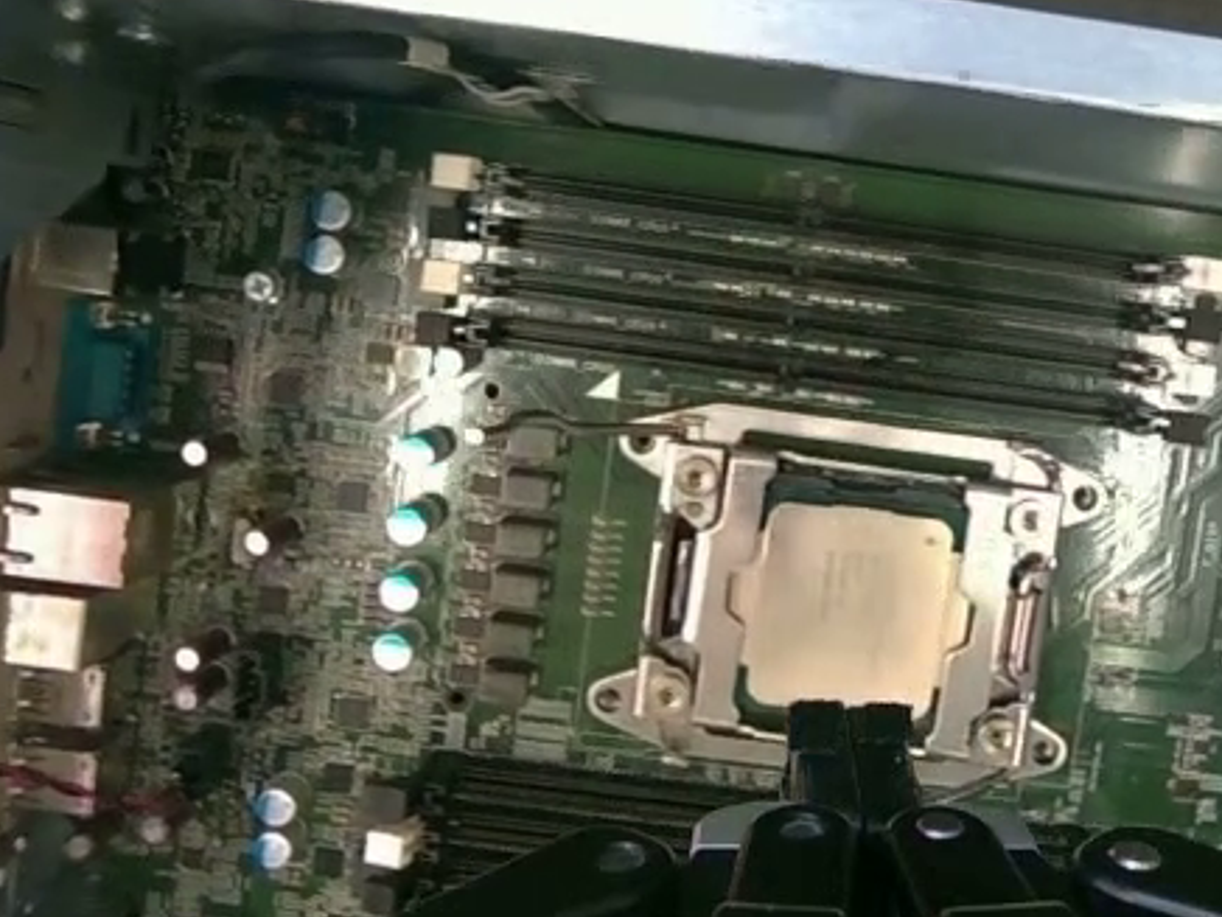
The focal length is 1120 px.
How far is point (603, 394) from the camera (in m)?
0.232
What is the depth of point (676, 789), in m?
0.235
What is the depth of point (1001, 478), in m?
0.233
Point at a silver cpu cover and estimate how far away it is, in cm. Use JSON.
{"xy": [895, 584], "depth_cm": 22.7}
